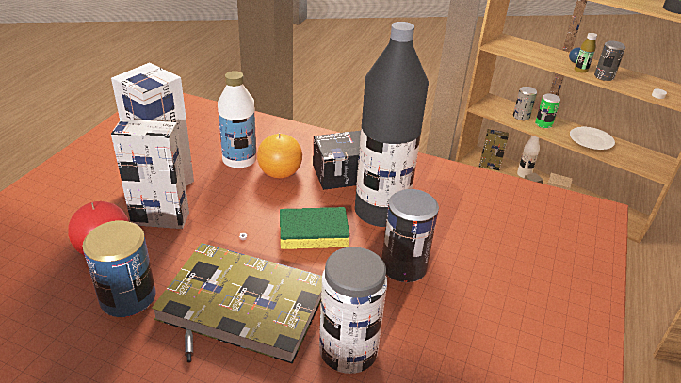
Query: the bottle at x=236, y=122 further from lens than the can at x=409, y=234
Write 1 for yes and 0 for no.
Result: 1
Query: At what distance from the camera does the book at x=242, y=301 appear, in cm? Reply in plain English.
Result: The book at x=242, y=301 sits about 75.6 cm away.
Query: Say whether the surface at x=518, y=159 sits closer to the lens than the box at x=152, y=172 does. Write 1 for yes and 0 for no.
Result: 0
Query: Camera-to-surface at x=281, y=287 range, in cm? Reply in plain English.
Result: Close to 77.9 cm.
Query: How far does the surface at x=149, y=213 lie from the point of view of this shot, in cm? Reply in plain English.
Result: 87.8 cm from the camera.
